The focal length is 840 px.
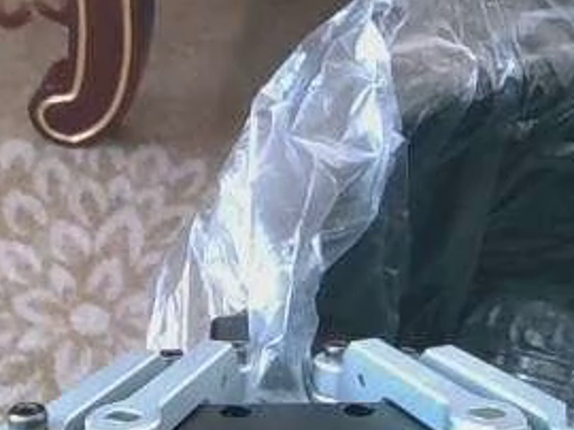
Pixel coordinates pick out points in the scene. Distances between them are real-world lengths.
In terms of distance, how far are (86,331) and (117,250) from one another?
9.1 cm

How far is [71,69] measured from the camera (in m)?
0.75

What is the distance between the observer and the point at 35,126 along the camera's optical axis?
0.80m

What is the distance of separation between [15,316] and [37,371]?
53mm

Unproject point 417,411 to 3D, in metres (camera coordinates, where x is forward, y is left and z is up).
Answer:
(0.160, -0.024, -0.036)

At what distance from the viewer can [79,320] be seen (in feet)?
2.22

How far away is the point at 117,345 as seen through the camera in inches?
26.33

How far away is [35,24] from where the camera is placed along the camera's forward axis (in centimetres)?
91.5

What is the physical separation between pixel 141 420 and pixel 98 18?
0.61 meters

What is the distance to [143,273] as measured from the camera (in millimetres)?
725

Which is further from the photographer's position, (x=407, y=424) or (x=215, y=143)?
(x=215, y=143)

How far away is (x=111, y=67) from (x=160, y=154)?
12.5 cm

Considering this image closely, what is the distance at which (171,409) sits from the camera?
15.7 cm

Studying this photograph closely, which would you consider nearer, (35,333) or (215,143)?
(35,333)

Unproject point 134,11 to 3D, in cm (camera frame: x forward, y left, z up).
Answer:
(70.4, 13.2, 17.5)

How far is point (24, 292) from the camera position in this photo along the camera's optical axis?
675mm
